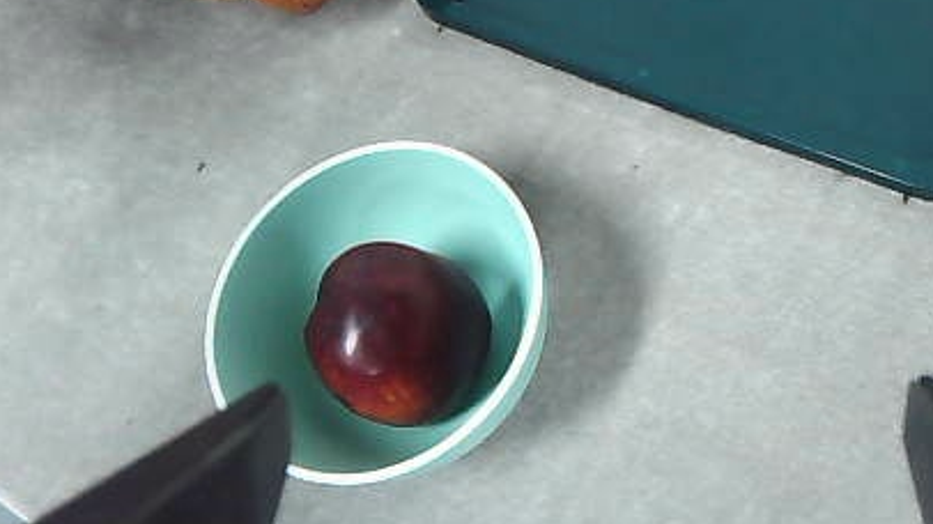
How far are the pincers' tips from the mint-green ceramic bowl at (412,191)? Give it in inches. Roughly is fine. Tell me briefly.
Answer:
Around 11 in to the mint-green ceramic bowl.
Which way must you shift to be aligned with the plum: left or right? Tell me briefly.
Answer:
From what I can see, left.
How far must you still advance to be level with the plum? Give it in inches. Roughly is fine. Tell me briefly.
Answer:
About 7 in.
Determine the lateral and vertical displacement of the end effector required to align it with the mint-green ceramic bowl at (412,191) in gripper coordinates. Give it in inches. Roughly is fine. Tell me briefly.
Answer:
It's 3 in to the left and 3 in down.
